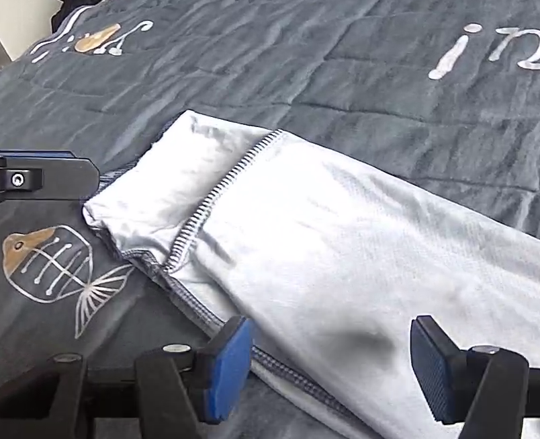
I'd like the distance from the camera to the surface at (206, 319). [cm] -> Around 21.6 centimeters.
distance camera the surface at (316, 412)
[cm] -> Around 17.5 centimeters.
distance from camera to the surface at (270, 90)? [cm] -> Around 35.3 centimeters.
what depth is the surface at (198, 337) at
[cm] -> Around 22.6 centimeters.
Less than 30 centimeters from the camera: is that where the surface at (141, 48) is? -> No.
